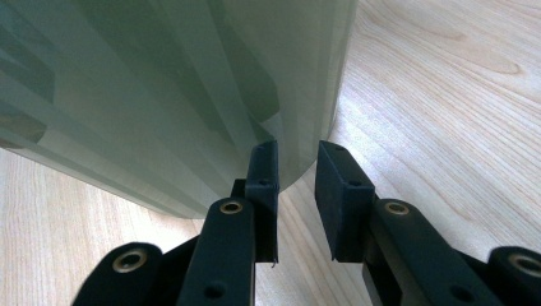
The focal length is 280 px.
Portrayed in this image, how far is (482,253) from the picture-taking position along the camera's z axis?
0.123 metres

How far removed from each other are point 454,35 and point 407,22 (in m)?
0.034

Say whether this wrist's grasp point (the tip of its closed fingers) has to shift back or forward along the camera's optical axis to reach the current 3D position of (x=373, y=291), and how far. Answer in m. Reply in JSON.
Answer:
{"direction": "back", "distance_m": 0.044}

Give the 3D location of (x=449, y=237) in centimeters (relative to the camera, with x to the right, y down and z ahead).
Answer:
(8.4, 4.0, 12.8)

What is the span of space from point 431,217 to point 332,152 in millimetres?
78

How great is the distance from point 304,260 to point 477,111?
5.16 inches

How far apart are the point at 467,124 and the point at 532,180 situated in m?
0.040

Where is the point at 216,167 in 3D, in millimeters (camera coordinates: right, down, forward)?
(-19, 5, 96)

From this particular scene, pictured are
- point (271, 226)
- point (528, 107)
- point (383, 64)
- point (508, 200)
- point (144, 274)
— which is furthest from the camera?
point (383, 64)

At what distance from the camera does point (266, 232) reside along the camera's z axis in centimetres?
7.7

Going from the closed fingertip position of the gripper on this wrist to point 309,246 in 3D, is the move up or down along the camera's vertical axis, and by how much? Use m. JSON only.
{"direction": "down", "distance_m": 0.040}

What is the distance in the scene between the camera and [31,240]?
0.167m

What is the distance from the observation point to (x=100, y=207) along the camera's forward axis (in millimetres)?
171

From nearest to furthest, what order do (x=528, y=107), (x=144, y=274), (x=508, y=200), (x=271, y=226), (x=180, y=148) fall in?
(x=144, y=274) < (x=271, y=226) < (x=180, y=148) < (x=508, y=200) < (x=528, y=107)

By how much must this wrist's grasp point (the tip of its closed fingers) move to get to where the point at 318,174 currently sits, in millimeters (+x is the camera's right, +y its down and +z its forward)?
(9, 2, -8)

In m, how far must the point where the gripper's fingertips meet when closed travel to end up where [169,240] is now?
0.086

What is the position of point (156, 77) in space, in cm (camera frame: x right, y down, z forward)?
(-3.0, -2.0, 7.3)

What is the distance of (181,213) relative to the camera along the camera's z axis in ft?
0.458

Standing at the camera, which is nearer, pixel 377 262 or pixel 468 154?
pixel 377 262

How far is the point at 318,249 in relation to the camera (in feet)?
0.447

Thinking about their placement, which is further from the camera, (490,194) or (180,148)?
(490,194)

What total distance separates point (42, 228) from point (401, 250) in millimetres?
204

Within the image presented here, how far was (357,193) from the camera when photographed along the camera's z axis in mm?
74

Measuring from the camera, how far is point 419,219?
6.5 centimetres

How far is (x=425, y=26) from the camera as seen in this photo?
20.2cm

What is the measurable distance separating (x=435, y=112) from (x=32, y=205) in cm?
26.1

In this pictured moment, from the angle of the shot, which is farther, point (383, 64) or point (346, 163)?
point (383, 64)
